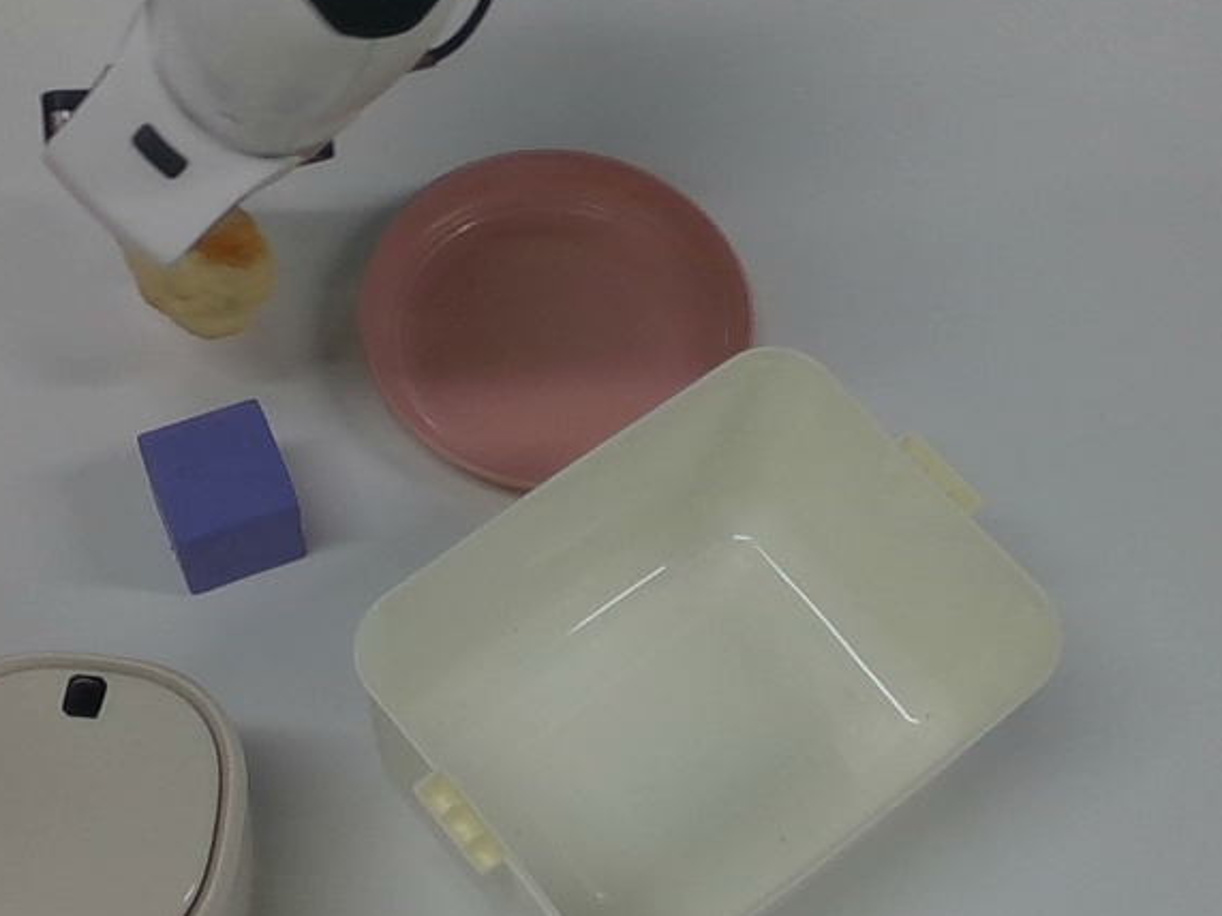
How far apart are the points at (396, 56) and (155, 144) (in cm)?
12.5
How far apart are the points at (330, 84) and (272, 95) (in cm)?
2.6
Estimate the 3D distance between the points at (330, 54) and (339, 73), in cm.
1.3
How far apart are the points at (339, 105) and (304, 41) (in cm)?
5.5
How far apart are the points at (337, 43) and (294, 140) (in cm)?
10.4
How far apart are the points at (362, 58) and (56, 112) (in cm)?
25.1
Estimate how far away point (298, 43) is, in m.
0.601
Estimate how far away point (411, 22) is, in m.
0.601
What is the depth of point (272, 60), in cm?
61.6
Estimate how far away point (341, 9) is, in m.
0.588
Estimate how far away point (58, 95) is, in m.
0.816
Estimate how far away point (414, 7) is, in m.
0.597
